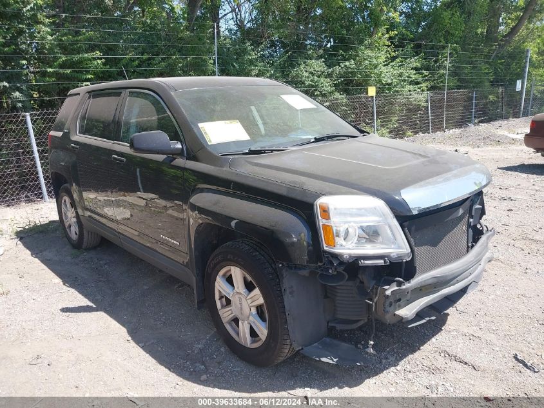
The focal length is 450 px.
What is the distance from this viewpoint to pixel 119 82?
453 centimetres

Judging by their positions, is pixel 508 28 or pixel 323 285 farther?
pixel 508 28

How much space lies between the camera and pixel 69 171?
5.15 meters

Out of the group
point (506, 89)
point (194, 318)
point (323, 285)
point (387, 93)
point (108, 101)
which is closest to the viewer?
point (323, 285)

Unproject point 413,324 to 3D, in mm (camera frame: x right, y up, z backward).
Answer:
(915, -779, -2919)

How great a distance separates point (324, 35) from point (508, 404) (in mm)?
14087

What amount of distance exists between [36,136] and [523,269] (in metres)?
8.48

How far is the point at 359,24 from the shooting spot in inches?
646

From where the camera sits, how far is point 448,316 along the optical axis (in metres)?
3.73

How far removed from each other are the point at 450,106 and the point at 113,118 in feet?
51.1

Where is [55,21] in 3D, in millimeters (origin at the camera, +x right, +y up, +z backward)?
(-4748, 4005, -9903)

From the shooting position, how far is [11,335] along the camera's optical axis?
3.77 meters

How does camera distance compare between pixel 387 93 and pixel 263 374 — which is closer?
pixel 263 374

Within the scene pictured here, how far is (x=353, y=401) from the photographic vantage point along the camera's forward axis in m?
2.80

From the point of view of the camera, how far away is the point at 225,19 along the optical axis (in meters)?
14.0

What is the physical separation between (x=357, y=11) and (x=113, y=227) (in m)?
14.8

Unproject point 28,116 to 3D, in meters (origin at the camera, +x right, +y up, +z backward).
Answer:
(-4.14, 1.49, -7.65)

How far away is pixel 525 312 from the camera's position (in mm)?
3736

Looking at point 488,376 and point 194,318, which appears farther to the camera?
point 194,318

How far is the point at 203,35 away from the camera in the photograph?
37.1 feet

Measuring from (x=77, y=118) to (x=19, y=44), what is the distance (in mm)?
4794

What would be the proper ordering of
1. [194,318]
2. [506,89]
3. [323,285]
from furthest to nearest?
[506,89] > [194,318] > [323,285]

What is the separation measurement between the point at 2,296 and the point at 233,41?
985 cm
